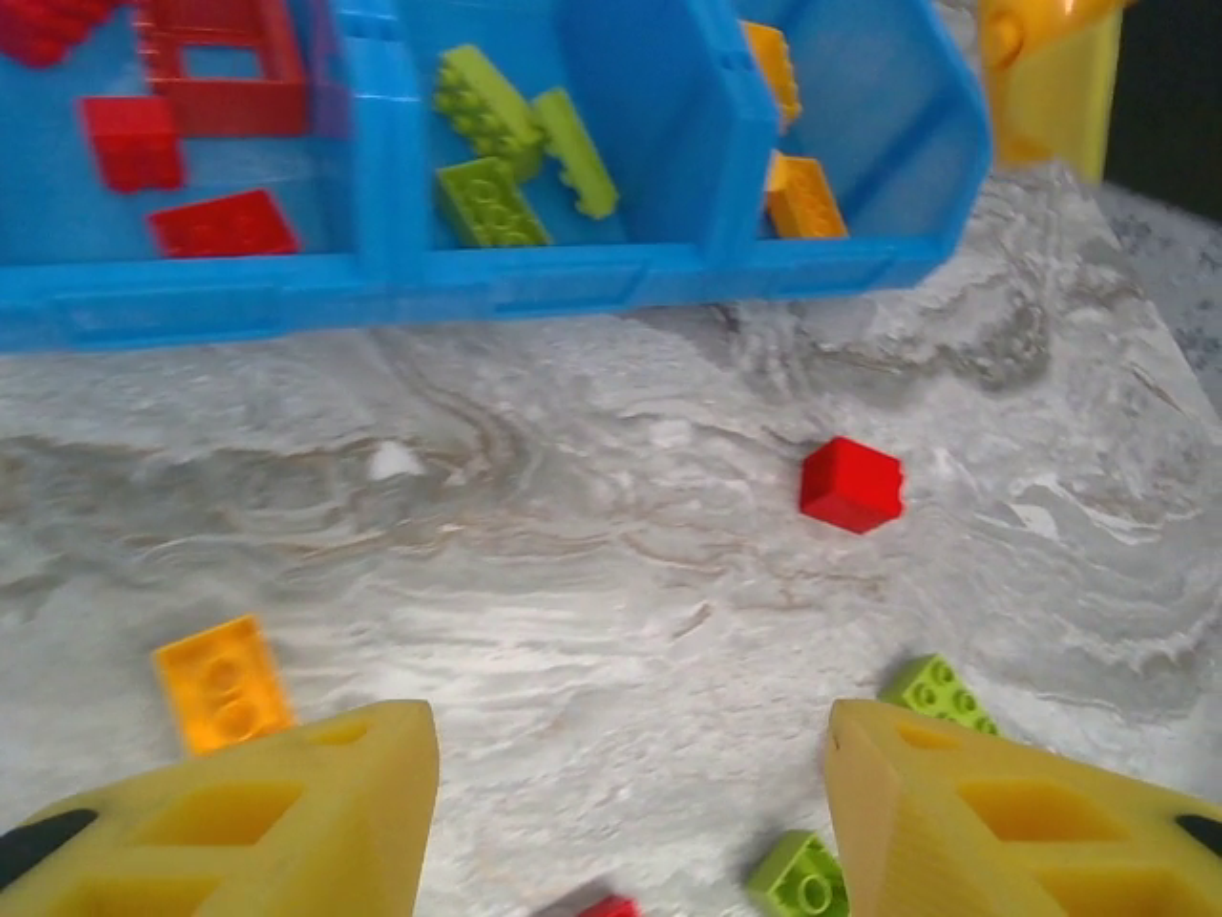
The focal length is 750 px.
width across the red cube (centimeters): 5.4
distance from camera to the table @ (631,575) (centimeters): 33.4
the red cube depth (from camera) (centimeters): 35.6
